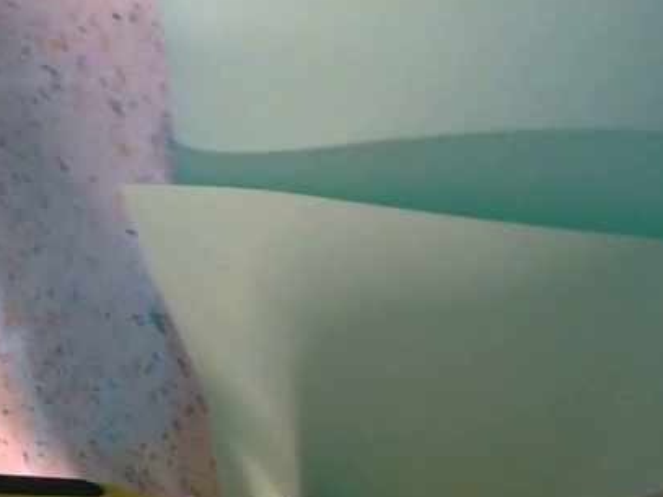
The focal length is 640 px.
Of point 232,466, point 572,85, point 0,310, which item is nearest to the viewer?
point 572,85

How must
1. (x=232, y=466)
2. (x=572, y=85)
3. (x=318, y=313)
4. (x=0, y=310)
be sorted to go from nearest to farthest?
(x=572, y=85)
(x=318, y=313)
(x=232, y=466)
(x=0, y=310)

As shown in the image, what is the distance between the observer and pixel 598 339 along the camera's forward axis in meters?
0.063

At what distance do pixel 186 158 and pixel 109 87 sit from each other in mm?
19

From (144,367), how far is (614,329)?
0.086 m

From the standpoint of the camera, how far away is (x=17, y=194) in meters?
0.130

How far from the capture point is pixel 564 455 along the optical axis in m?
0.068

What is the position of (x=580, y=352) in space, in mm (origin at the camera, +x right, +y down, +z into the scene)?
(25, 10, 64)

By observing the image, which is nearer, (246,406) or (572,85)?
(572,85)

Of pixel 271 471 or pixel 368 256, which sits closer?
pixel 368 256

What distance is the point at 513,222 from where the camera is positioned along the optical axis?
0.066 m

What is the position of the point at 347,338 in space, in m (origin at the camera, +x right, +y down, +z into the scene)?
(0.002, 0.012, 0.083)

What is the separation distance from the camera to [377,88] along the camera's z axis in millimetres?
72

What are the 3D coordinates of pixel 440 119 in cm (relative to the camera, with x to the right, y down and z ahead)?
(1.1, -1.3, 6.8)

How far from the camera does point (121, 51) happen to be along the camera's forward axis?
3.81 inches

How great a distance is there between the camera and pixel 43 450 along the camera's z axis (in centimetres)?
16.5

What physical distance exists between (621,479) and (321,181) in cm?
4.7

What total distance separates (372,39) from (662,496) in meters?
0.056

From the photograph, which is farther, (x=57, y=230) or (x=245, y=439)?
(x=57, y=230)

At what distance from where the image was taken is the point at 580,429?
0.066m

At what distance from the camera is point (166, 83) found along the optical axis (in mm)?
93
